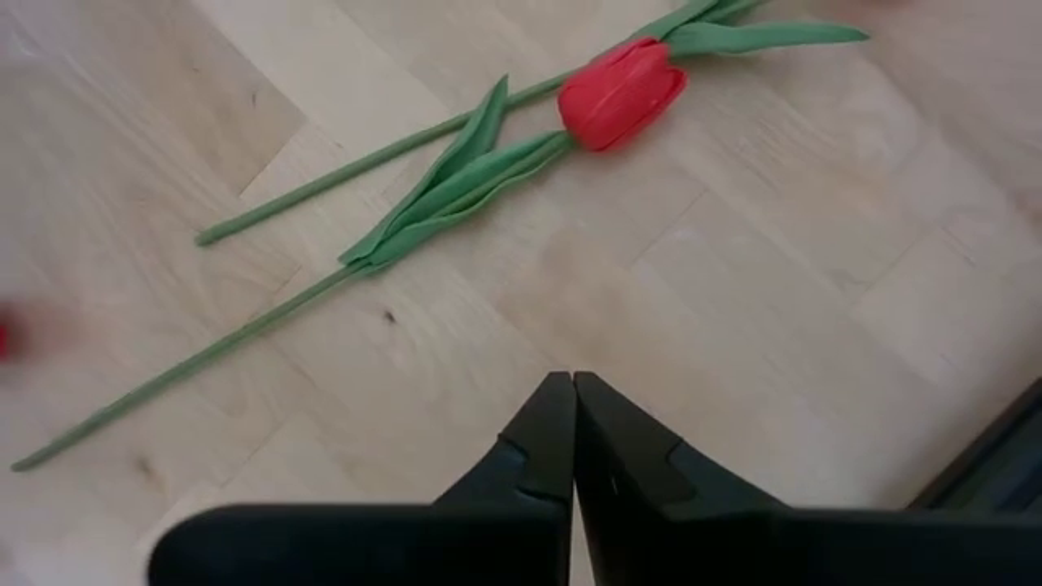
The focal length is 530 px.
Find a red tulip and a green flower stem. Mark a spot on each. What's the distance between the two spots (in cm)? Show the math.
Red tulip: pixel (616, 95), depth ≈ 19.0 cm
Green flower stem: pixel (262, 323), depth ≈ 23.3 cm
Gap across the image ≈ 17.2 cm
Depth gap = 23.3 - 19.0 = 4.3 cm
Distance = √(gap across the image² + depth gap²) = √(17.2² + 4.3²) = 17.7 cm
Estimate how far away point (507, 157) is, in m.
0.216
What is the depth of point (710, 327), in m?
0.210
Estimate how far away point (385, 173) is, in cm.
23.2
